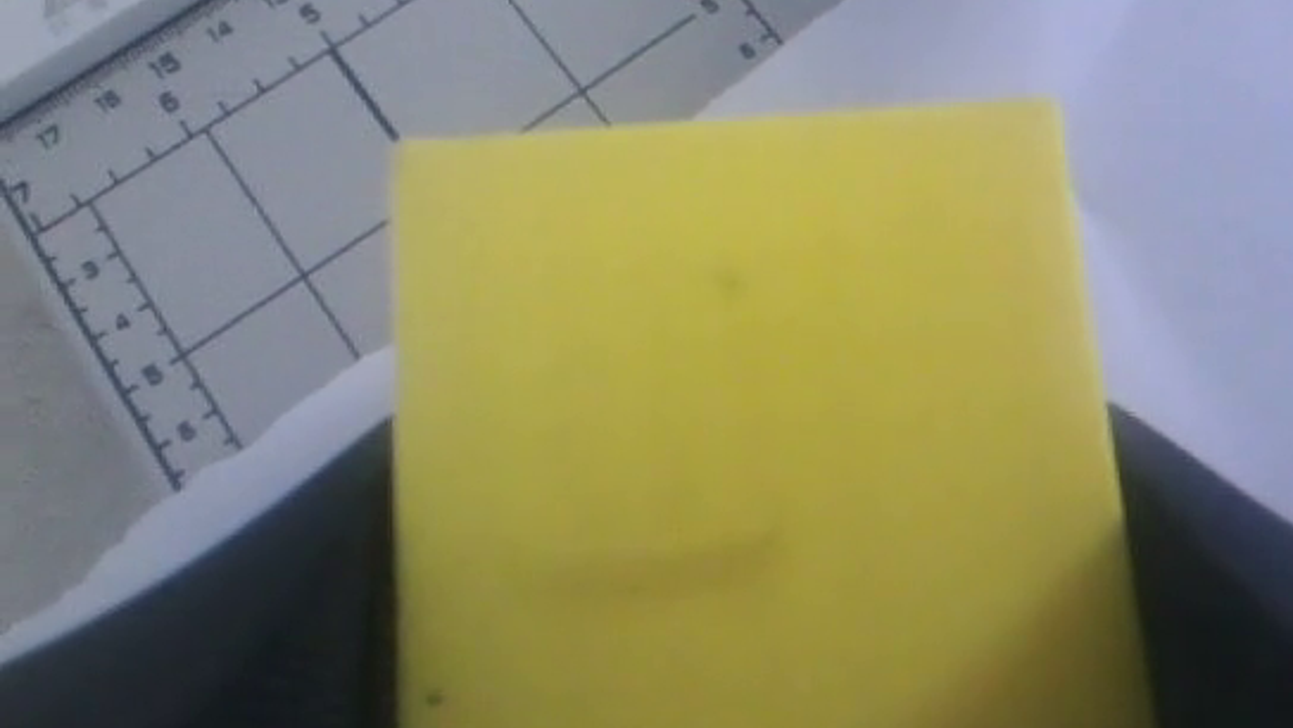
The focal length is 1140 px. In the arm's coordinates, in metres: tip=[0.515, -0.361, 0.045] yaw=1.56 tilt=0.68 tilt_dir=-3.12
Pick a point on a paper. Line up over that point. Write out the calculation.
Paper: pixel (764, 538)
Where the gripper would land: (741, 528)
Offset right in the picture ≈ 0.001 m
Offset up in the picture ≈ -0.003 m
Picture right, in the arm's axes = (cos(yaw), sin(yaw)) = (cos(1.56), sin(1.56)) = (0.011, 1.000)
Picture up, in the arm's axes = (-sin(yaw), cos(yaw)) = (-1.000, 0.011)
Move = offset right * picture right + offset up * picture up = 0.001 * (0.011, 1.000) + (-0.003) * (-1.000, 0.011) = (0.003, 0.001) m
New position = tip + move = (0.515, -0.361) + (0.003, 0.001) = (0.518, -0.360) m
Length of the move = sqrt(0.003^2 + 0.001^2) = 0.003 m
Lined up already (within 0.02 m)? 0.003 < 0.02, so yes
